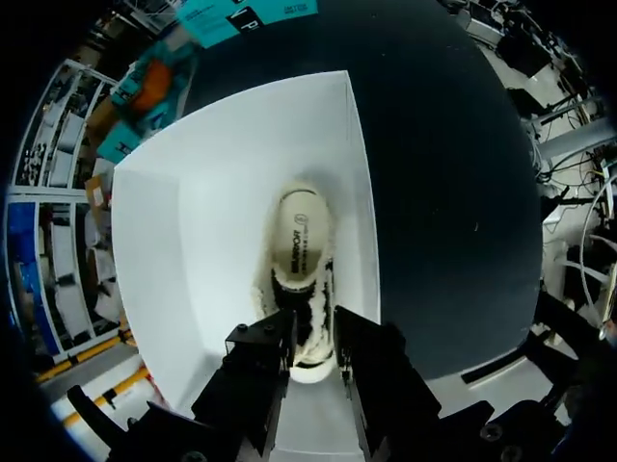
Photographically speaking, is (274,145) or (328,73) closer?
(328,73)

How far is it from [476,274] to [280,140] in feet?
1.103

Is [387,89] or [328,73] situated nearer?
[328,73]

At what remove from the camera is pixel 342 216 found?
0.258 metres

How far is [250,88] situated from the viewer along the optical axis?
27.0 cm

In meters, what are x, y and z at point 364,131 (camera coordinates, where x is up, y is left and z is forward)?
(0.146, -0.069, 0.249)

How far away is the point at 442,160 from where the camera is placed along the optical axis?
0.233 meters

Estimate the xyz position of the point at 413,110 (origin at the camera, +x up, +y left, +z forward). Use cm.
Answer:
(18.9, -14.7, 23.5)

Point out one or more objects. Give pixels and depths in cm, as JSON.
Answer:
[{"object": "box", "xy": [223, 192], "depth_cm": 28.1}, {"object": "shoe", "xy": [298, 251], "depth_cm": 24.3}]

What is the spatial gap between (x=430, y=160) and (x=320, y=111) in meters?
0.170

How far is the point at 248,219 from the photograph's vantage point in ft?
0.909

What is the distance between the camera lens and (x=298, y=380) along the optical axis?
0.228 meters

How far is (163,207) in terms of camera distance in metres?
0.260

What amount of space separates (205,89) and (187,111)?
0.056 metres

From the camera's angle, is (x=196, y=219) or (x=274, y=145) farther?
(x=196, y=219)

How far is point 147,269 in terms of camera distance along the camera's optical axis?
0.716 feet

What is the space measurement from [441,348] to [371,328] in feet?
0.886

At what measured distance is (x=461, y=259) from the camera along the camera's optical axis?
0.774 feet
